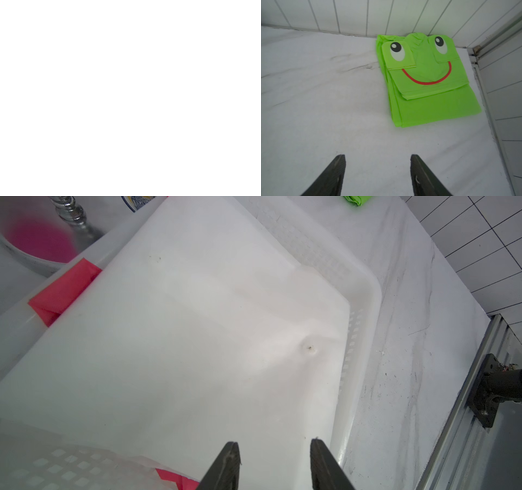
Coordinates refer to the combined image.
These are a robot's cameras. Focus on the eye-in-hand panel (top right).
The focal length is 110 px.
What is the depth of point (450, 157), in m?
0.242
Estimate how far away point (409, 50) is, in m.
0.297
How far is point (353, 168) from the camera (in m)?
0.208
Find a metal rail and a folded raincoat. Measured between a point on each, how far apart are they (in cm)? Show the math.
Metal rail: at (486, 95), depth: about 34.5 cm
Folded raincoat: at (426, 81), depth: about 27.9 cm
Offset in the image plane: about 21.9 cm
Depth offset = 34.5 - 27.9 = 6.6 cm
Total distance = sqrt(offset in the image plane^2 + depth offset^2) = sqrt(21.9^2 + 6.6^2) = 22.9 cm
